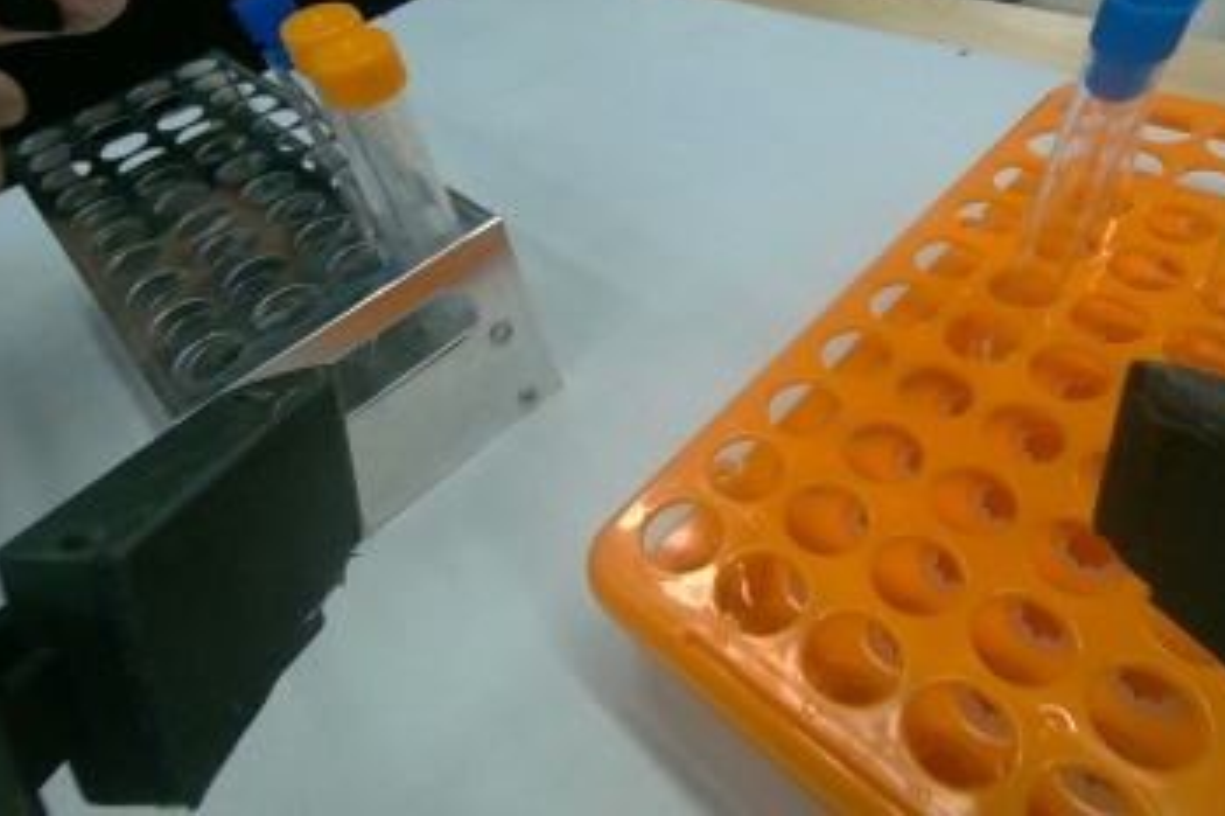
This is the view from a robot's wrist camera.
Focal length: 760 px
What gripper opening do I need for the orange cap at 358,71?
=> 2.1cm
Which is nearer in depth, the blue cap at 1139,43 or the orange cap at 358,71?
=> the blue cap
Let me know the depth of the orange rack.
=> 15.8cm
